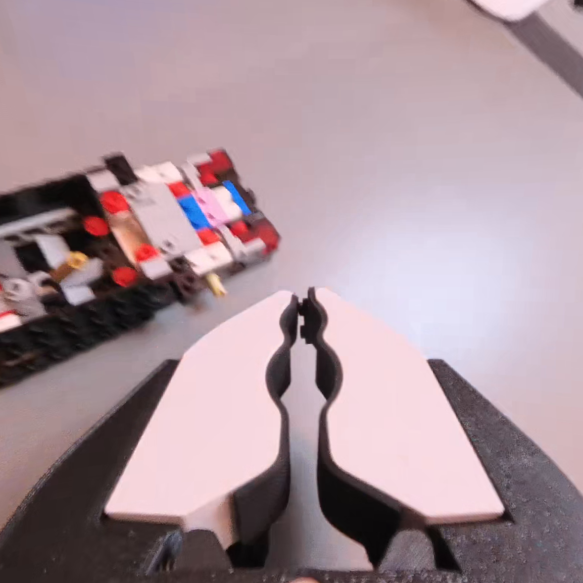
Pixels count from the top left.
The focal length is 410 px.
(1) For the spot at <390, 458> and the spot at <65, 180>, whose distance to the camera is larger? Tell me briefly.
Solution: Looks like the spot at <65, 180>.
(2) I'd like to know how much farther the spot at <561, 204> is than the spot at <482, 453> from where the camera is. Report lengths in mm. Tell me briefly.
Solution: It's 176 mm deeper.
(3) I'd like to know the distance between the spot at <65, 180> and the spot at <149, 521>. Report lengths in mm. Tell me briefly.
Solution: Around 126 mm, point to point.
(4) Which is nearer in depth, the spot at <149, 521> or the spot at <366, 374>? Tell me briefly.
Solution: That's the spot at <149, 521>.
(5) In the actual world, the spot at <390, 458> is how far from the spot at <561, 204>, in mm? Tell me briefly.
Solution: Close to 243 mm.
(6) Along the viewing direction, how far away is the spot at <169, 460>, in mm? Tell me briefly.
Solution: 70 mm or so.
